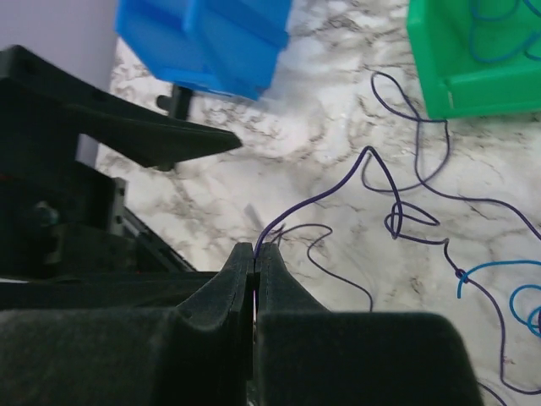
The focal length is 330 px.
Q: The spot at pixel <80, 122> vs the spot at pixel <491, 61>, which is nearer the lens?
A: spot at pixel <80, 122>
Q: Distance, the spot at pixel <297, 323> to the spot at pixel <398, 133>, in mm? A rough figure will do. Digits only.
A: 255
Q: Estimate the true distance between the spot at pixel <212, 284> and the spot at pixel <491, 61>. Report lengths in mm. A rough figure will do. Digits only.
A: 235
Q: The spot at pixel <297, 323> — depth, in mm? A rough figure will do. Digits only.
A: 33
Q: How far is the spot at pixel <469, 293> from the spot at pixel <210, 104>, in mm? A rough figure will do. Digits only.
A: 341
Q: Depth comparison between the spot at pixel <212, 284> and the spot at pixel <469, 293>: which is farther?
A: spot at pixel <469, 293>
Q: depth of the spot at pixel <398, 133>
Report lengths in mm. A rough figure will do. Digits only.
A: 259
